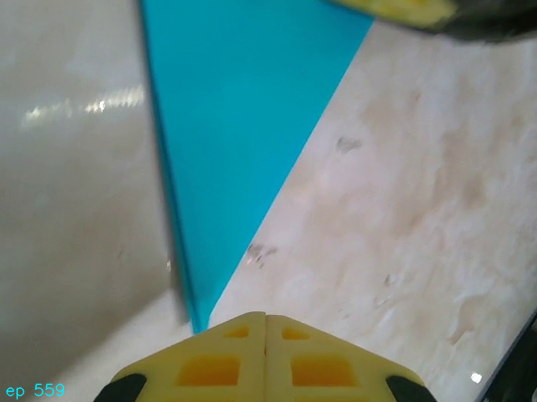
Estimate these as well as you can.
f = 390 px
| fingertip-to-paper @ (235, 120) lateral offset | Left by 1 cm. |
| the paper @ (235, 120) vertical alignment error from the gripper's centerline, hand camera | Up by 4 cm. |
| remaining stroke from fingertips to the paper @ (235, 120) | 4 cm. |
